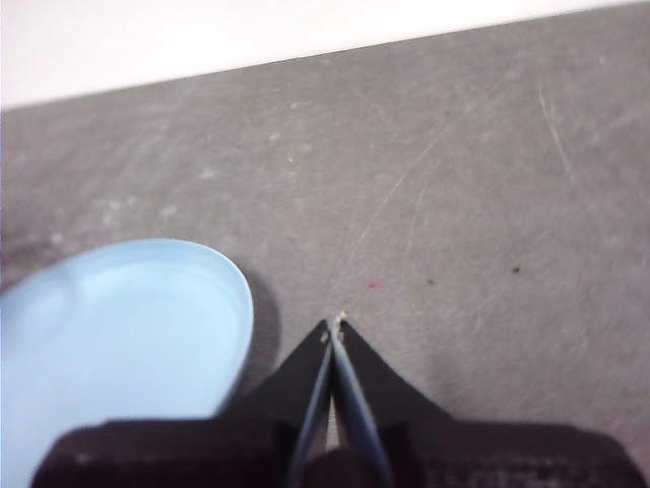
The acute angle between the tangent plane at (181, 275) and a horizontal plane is 36°.
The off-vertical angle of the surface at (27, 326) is 57°.
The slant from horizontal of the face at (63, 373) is 1°.
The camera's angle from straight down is 52°.
